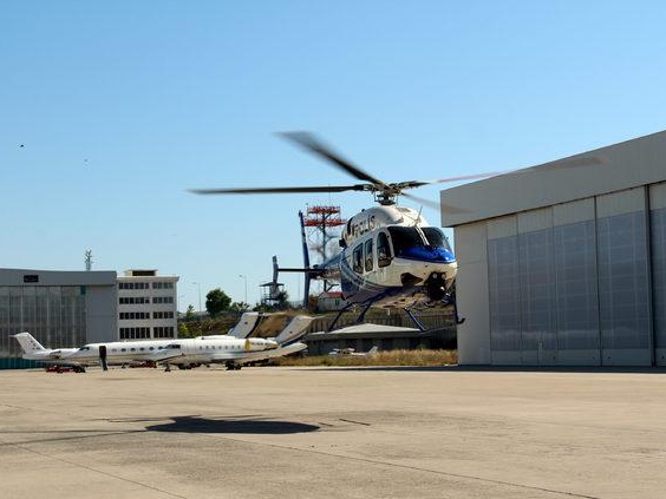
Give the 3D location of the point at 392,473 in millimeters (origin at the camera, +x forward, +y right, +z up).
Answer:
(10390, 640, -2407)

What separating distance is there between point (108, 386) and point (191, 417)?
74.8 ft

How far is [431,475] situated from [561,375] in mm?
33409

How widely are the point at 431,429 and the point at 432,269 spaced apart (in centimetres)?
1811

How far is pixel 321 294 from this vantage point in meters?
49.5

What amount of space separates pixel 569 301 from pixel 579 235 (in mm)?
4146

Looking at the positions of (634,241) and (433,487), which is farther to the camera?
(634,241)

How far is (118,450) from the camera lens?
13.6 metres

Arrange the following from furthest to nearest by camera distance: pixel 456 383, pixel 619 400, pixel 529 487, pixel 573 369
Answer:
pixel 573 369
pixel 456 383
pixel 619 400
pixel 529 487

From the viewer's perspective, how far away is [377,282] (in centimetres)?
3507

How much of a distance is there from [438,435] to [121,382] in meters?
35.3

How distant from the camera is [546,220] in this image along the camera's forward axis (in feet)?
200

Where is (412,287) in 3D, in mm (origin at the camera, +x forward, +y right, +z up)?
(34056, 2804, -1329)

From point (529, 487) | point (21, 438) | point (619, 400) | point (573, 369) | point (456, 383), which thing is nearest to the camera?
point (529, 487)

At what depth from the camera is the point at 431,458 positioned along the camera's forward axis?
1178 cm

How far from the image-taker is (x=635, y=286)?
5357cm

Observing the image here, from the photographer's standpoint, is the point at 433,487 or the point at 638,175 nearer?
the point at 433,487

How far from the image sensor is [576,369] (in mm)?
50724

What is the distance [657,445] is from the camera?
12673 mm

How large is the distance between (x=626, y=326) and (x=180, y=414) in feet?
128

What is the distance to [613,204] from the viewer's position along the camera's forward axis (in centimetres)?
5508

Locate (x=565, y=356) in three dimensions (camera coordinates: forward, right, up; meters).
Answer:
(59.48, 14.29, -6.62)

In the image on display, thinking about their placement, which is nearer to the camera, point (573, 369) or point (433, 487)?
point (433, 487)
